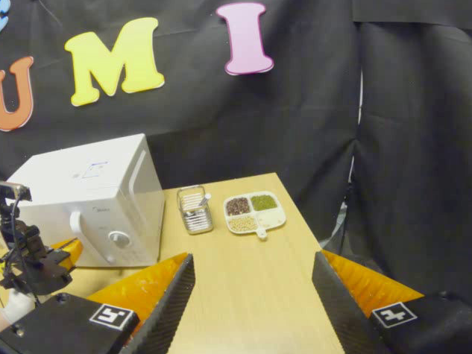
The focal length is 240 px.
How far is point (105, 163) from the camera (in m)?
0.474
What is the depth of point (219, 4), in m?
0.641
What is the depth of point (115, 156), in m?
0.507
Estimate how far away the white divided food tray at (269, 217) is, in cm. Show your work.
True size: about 16.8 cm
Edge pixels: (225, 220), (283, 212)
Size in the image = sqrt((283 - 225)^2 + (220 - 212)^2) = 59 px
Distance = focal length * true size / size in the image = 240 * 16.8 / 59 = 68.3 cm
